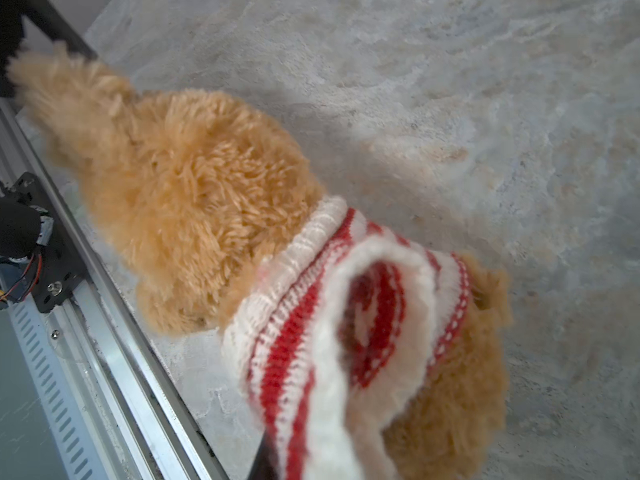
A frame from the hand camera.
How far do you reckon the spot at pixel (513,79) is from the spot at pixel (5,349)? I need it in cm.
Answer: Around 60.6 cm, point to point.
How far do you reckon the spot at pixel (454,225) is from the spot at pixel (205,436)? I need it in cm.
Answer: Around 27.5 cm, point to point.
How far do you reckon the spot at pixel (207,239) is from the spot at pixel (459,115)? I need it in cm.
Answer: Around 24.7 cm, point to point.
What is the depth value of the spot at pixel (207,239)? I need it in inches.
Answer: 4.1 in or so.
